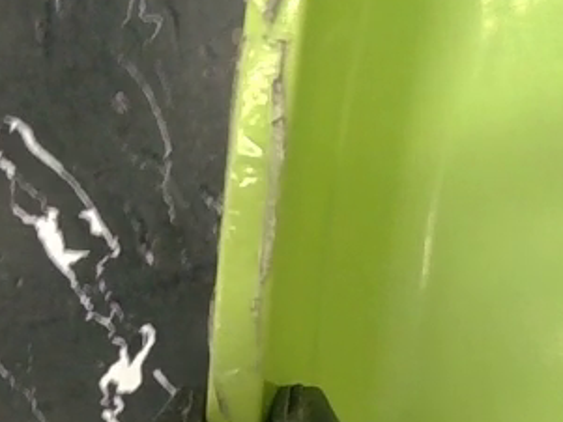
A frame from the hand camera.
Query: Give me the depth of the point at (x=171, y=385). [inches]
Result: about 8.3 in
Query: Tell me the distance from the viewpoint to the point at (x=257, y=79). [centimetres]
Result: about 12.4 cm
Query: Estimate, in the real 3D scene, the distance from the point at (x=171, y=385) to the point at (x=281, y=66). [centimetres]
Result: about 11.3 cm
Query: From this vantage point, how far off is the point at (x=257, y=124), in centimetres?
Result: about 12.3 cm
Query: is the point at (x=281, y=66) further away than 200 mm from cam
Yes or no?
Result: no
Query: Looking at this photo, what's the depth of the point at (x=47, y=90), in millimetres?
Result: about 208 mm
